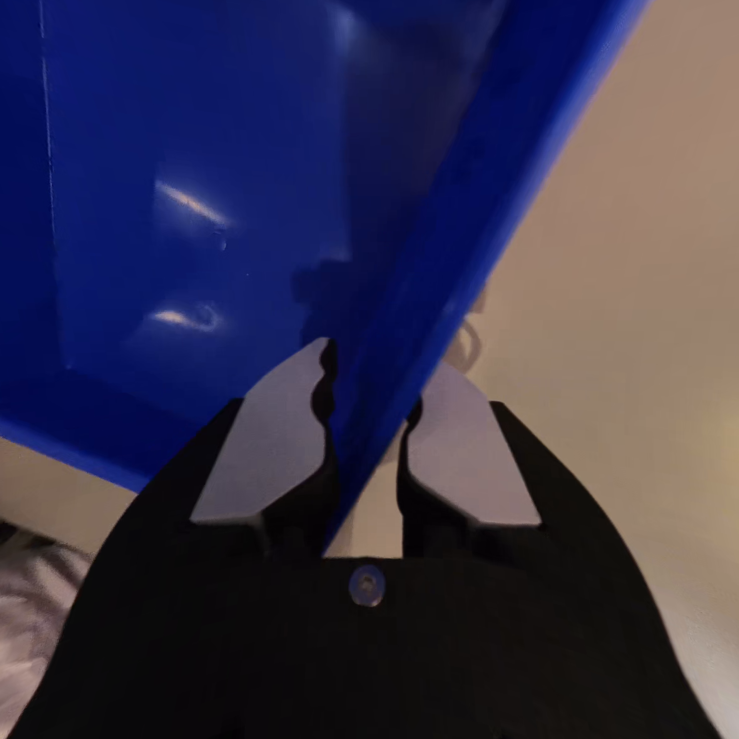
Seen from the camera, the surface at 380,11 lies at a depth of 0.120 metres.
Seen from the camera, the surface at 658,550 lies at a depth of 0.213 metres.
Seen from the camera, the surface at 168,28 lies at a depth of 0.130 metres.
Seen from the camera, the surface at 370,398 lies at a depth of 0.105 metres.
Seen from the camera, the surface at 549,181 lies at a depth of 0.136 metres.
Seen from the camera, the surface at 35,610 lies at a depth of 0.360 metres.
